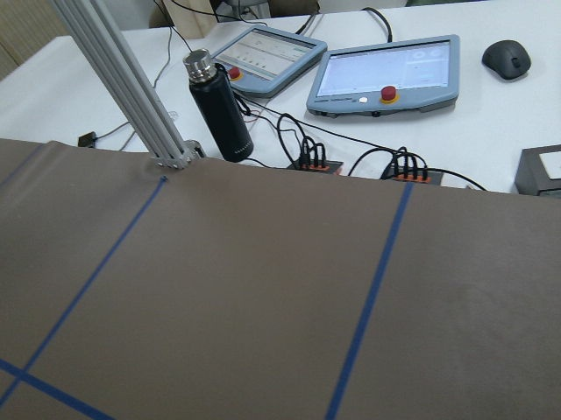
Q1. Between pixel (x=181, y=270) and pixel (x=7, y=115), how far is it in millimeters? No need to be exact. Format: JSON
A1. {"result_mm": 1129}

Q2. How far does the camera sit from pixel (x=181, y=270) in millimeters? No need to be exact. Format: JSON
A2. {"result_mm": 562}

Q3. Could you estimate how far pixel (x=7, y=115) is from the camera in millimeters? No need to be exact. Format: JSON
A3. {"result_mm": 1309}

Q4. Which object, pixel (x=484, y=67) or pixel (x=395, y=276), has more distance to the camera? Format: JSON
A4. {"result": "pixel (x=484, y=67)"}

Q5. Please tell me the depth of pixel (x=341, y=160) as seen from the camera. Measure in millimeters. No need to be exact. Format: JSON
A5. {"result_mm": 759}

